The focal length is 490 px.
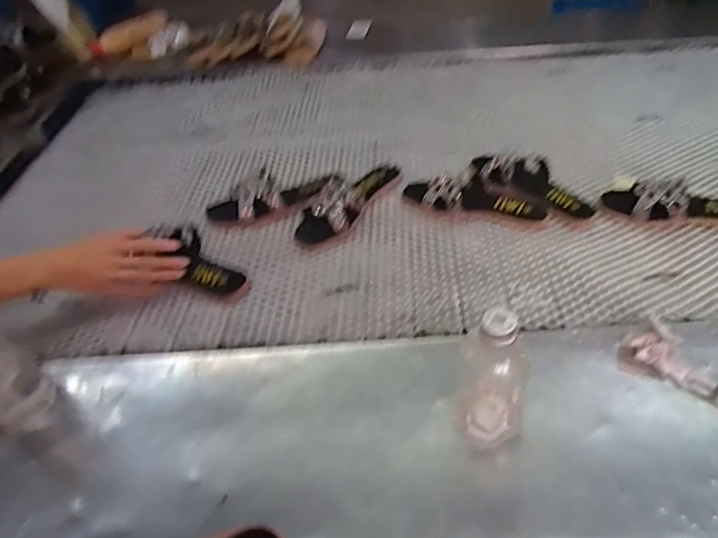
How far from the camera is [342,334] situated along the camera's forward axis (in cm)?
66.8

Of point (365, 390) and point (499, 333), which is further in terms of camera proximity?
point (365, 390)

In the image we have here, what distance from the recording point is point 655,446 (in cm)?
47.8

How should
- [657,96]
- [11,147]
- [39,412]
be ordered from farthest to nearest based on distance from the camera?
[11,147], [657,96], [39,412]

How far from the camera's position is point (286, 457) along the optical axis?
1.741ft

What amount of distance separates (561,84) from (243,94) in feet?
2.46

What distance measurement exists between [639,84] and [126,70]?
4.199 feet

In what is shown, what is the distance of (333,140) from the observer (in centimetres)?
101.3

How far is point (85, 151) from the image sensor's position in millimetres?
1193

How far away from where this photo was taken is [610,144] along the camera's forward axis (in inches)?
34.99

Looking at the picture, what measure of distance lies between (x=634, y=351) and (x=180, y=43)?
1.36m

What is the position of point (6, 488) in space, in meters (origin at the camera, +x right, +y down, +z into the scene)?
(-0.366, 0.231, 0.569)

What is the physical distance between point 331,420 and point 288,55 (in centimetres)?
101.9

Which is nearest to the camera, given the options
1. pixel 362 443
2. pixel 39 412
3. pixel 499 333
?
pixel 499 333

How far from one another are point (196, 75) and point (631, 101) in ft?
3.46

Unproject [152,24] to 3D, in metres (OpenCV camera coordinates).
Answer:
(-0.562, -0.686, 1.425)

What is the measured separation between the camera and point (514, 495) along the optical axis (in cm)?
46.8

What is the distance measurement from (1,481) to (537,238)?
2.393 feet

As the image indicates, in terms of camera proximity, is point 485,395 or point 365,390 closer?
point 485,395

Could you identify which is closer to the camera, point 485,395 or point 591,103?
point 485,395

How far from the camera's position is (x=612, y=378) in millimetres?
531

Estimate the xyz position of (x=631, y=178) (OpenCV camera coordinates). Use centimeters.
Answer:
(49.0, -16.3, 81.2)

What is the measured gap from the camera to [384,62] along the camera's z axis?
117.7cm
